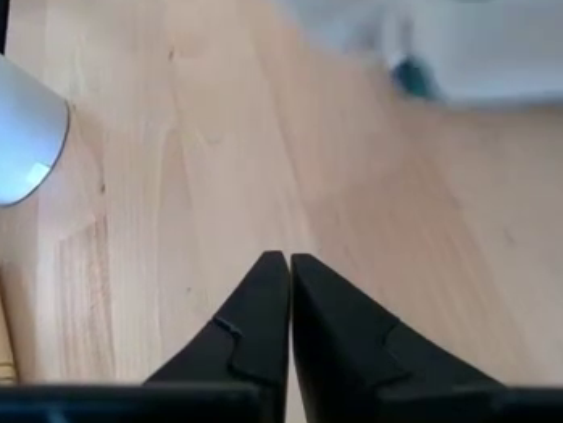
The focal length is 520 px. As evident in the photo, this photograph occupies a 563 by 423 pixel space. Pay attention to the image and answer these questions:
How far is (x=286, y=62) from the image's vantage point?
0.716 ft

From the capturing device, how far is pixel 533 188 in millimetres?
154

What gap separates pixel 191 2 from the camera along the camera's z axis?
0.27 meters

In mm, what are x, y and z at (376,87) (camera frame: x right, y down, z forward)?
(34, -45, 192)

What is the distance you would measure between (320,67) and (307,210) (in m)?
0.06

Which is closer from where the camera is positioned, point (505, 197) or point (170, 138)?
point (505, 197)

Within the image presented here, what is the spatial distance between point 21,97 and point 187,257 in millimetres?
132

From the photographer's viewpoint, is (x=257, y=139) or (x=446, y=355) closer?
(x=446, y=355)

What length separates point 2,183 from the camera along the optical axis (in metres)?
0.26

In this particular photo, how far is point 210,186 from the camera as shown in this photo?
21.4cm

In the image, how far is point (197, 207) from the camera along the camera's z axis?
0.21 meters

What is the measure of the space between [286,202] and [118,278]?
82mm

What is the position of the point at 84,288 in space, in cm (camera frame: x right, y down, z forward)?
(-8.7, 3.4, 22.7)

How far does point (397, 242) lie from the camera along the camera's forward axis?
0.17 m

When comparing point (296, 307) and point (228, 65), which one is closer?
point (296, 307)

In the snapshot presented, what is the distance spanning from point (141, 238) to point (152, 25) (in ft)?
0.41

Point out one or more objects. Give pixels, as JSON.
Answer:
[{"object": "bag", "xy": [536, 21]}]

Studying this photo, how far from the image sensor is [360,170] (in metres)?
0.18
